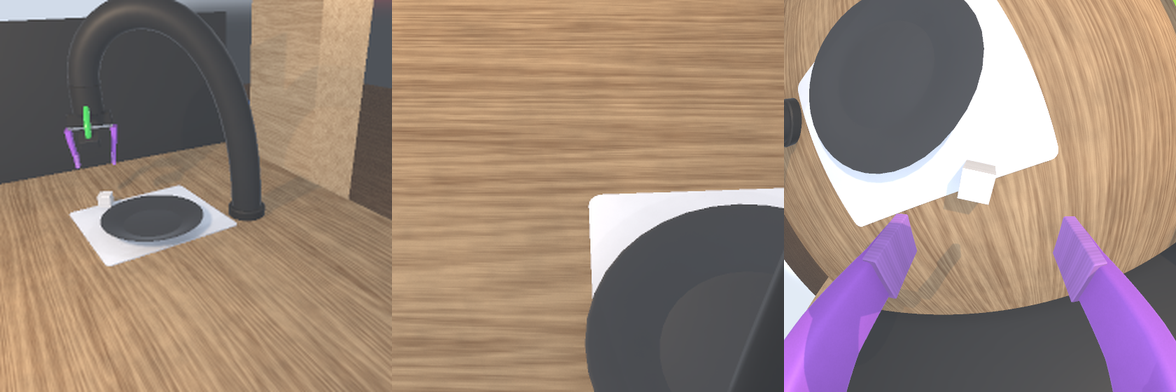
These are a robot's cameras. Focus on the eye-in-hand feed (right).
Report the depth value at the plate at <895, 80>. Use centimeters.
The estimated depth of the plate at <895, 80> from the camera is 14 cm.
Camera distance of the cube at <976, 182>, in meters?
The cube at <976, 182> lies at roughly 0.16 m from the camera.
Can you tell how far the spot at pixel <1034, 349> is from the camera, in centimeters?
From the viewpoint of this photo, the spot at pixel <1034, 349> is 25 cm away.
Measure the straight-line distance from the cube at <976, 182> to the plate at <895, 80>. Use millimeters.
Measured point to point, the cube at <976, 182> and the plate at <895, 80> are 145 mm apart.
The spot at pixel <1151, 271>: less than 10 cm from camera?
no
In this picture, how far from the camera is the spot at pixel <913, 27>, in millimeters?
The z-distance from the camera to the spot at pixel <913, 27> is 115 mm.
